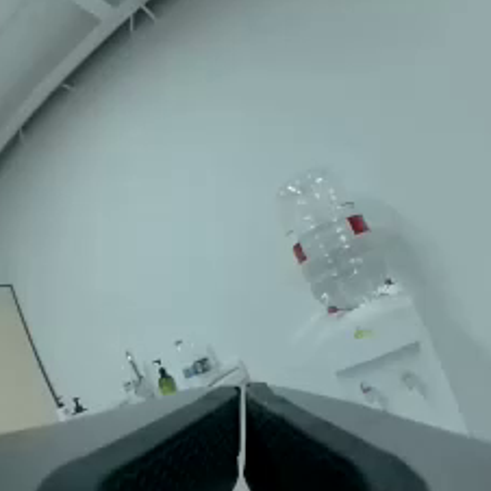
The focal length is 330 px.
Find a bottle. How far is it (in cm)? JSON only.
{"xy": [335, 250], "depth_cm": 92.8}
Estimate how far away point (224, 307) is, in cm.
138.1
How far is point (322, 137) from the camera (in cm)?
126.5
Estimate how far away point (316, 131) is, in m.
1.279
